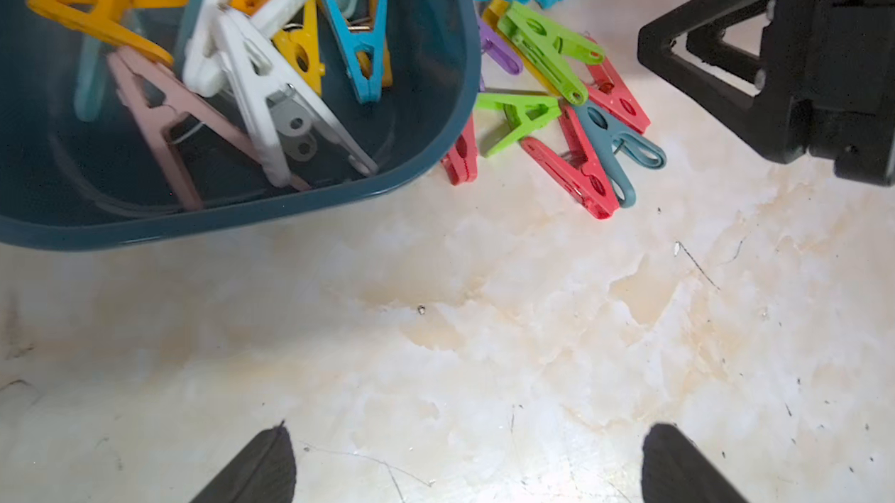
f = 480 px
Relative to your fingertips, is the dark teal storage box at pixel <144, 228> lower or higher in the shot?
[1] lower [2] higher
2
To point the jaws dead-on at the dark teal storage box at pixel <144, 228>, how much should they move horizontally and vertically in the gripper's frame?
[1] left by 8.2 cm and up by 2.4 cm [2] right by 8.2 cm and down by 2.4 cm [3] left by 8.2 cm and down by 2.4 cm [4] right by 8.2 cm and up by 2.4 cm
1
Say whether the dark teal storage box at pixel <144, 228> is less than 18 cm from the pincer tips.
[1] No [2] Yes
2
